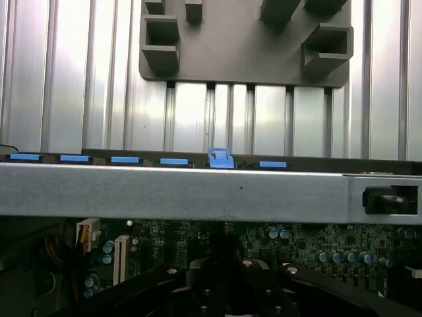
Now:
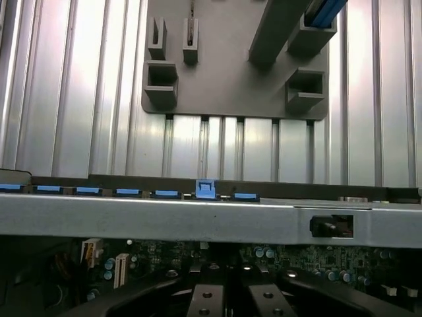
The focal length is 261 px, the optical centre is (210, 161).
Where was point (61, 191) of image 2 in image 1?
[41, 159]
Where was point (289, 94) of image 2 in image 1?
[307, 57]
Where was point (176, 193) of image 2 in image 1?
[186, 161]
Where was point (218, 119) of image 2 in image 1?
[226, 86]
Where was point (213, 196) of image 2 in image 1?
[231, 166]
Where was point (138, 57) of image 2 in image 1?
[134, 16]
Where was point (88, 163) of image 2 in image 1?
[80, 138]
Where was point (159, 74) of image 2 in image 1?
[158, 35]
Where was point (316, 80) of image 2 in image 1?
[338, 40]
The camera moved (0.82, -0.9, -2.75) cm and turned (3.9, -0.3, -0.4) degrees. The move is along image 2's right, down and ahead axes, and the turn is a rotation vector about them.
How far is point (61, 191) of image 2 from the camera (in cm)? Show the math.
Same point in image 1: (41, 159)
Lens distortion: small
Without the rotation = (41, 159) rotated by (-3.9, 0.3, 0.4) degrees = (43, 176)
Shift in x = 43 - 61 = -18 px
Pixels from centre = 43 - 210 = -167 px
Depth = (focal length · move right - pixels from centre · move ahead) / shift = (261 · 0.82 - (-167) · (-2.75)) / (-18) = (214.02 - 459.25) / (-18) = -245.23 / (-18) = 13.6 cm
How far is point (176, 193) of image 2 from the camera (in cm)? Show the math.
Same point in image 1: (186, 161)
Lens distortion: small
Without the rotation = (186, 161) rotated by (-3.9, 0.3, 0.4) degrees = (187, 179)
Shift in y = 179 - 193 = -14 px
Pixels from centre = 179 - 161 = 18 px
Depth = (focal length · move down - pixels from centre · move ahead) / shift = (261 · (-0.9) - 18 · (-2.75)) / (-14) = (-234.9 - (-49.5)) / (-14) = -185.4 / (-14) = 13.2 cm
